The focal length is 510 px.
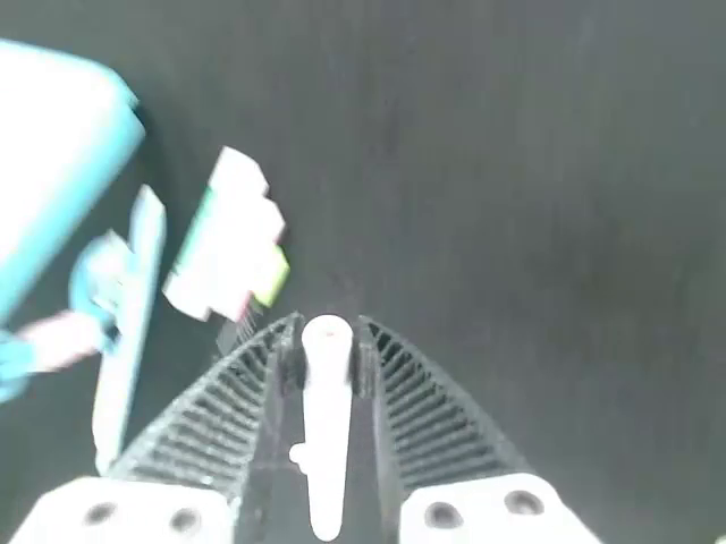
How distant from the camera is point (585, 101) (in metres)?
0.296

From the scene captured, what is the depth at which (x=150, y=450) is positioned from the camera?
87mm

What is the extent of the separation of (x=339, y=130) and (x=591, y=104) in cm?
14.5

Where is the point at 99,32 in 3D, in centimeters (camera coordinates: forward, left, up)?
(28.2, 14.1, 12.8)

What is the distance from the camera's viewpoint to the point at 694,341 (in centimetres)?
29.8

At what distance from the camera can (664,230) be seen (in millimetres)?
298

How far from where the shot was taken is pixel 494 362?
0.293 m

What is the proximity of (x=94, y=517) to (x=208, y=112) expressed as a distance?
24.8 cm

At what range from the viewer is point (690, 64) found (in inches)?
11.73

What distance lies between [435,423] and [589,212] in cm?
24.1

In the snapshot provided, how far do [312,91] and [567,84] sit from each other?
0.146m

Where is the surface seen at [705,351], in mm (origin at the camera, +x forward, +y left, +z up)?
(298, -202, -49)

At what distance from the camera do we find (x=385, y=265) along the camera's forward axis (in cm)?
29.1

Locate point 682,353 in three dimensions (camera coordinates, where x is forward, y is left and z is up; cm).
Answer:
(29.8, -18.8, -5.0)

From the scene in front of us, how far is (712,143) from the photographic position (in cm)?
29.9

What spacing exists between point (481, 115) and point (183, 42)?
171 mm

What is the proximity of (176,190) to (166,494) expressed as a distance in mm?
232

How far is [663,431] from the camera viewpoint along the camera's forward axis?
297mm

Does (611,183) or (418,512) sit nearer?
(418,512)

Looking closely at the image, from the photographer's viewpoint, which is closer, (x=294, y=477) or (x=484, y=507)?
(x=484, y=507)

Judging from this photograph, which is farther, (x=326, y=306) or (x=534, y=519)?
(x=326, y=306)
